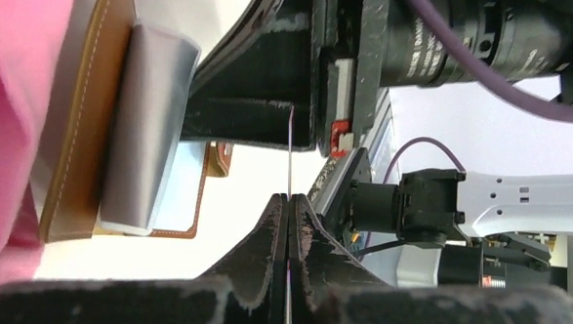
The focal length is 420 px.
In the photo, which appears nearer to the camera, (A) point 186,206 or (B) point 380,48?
(B) point 380,48

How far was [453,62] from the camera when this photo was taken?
184 millimetres

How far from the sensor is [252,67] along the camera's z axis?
19.0 cm

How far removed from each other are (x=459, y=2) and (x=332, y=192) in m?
0.35

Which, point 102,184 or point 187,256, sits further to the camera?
point 187,256

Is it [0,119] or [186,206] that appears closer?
[0,119]

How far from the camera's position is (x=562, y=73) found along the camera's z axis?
0.21 metres

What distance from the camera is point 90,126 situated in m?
0.16

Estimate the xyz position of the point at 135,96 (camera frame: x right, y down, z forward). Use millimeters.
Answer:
(-65, -28, 180)

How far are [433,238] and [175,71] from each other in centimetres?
38.1

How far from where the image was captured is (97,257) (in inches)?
8.37

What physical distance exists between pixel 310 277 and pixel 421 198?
17.10 inches

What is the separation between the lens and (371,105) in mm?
183

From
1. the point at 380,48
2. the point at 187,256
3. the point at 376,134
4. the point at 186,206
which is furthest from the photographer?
the point at 376,134

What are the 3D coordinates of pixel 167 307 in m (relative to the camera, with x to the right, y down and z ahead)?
(-0.009, 0.011, 0.032)

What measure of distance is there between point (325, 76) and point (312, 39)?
0.64 inches

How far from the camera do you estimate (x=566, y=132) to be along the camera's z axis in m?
0.69

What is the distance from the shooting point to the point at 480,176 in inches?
17.85

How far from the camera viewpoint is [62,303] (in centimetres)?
3.3

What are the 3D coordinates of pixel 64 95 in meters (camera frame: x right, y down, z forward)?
(-0.101, -0.031, 0.192)

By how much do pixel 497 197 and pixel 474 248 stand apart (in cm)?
41.9

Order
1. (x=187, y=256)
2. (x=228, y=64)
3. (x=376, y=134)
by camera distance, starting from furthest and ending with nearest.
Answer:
(x=376, y=134) > (x=187, y=256) > (x=228, y=64)

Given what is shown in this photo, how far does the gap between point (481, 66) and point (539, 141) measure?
0.65 m
